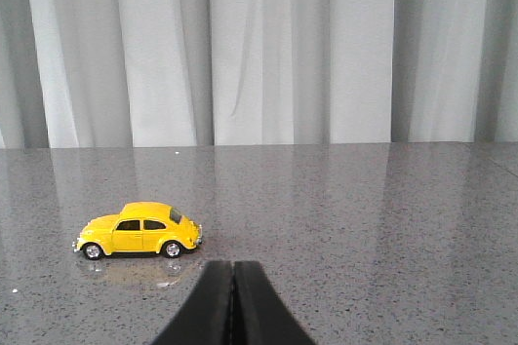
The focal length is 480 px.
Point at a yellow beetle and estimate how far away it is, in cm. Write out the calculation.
Position in the image: (145, 227)
Opposite edges: (82, 230), (201, 229)
Span in the image = sqrt((201 - 82)^2 + (230 - 229)^2) = 119 px
Physical span ≈ 10.4 cm
Depth = focal length * physical span / span in the image = 480 * 10.4 / 119 = 41.9 cm
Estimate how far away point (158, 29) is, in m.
0.69
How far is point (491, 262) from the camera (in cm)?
39.7
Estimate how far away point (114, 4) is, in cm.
68.6
